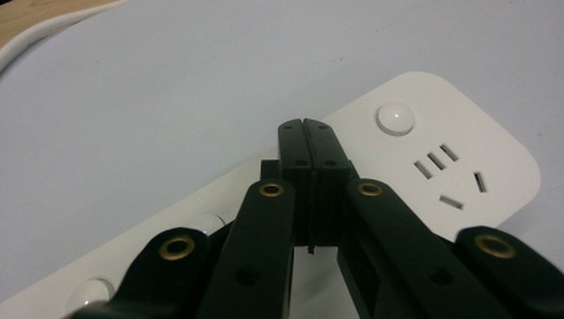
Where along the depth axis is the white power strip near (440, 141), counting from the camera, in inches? 4.5 inches
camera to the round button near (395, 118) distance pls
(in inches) 4.6 inches
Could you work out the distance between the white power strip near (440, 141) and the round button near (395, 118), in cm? 1.9 centimeters
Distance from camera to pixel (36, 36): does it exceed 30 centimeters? No
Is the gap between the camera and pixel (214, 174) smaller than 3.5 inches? No
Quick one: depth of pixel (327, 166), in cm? 8.2 centimeters
